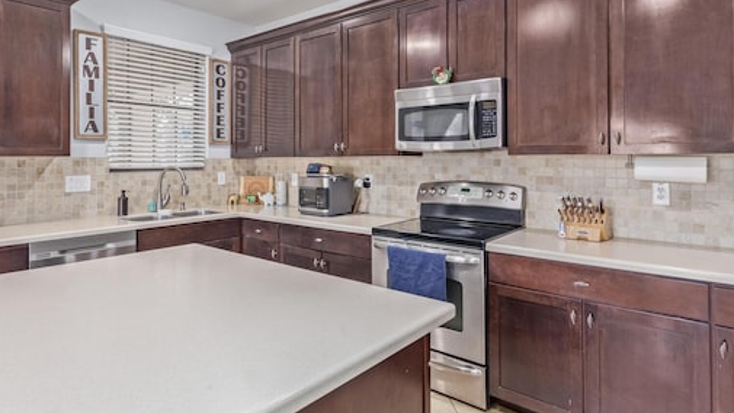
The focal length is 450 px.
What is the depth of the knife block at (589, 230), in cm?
248.4
